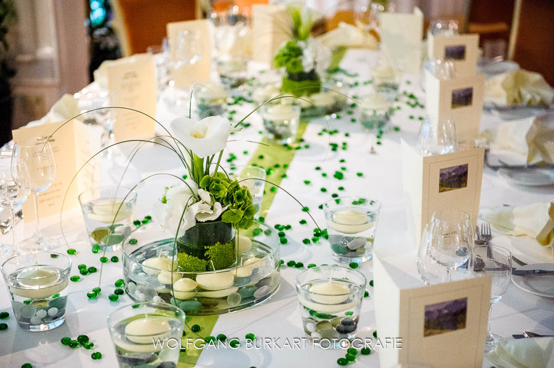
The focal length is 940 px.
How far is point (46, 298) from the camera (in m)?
1.216
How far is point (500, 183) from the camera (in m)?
1.691
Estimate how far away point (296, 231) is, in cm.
150.1
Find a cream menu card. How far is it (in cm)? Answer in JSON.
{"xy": [440, 185], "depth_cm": 132.7}
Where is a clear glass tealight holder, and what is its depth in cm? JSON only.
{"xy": [330, 304], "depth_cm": 116.1}
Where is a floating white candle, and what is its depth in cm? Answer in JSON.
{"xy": [349, 222], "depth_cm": 137.4}
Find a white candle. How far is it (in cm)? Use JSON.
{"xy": [39, 283], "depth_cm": 120.1}
